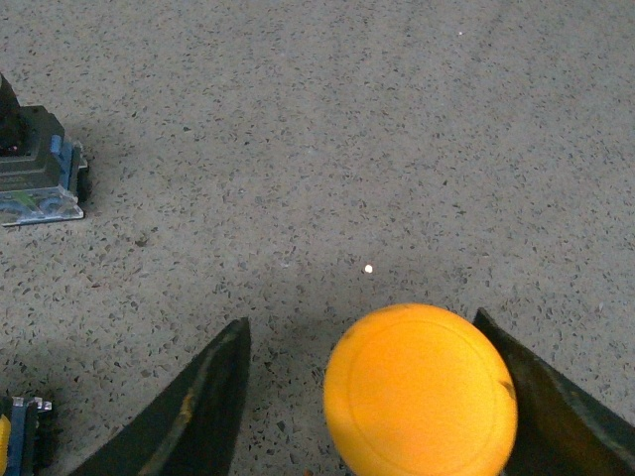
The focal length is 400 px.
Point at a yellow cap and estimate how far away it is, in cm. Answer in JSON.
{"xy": [420, 397], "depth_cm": 7.3}
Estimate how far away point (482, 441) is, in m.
0.070
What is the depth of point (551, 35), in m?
0.281
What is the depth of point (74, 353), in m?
0.143
